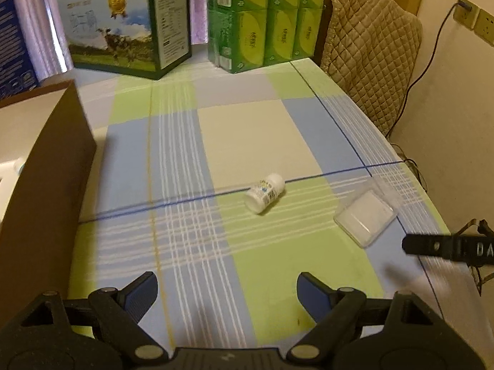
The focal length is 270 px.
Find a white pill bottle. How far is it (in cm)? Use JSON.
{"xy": [269, 189], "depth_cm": 28.9}
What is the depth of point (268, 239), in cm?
28.2
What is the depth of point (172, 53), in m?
0.45
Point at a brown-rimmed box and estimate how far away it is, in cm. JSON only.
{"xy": [42, 240], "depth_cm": 20.0}
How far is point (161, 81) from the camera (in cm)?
45.2
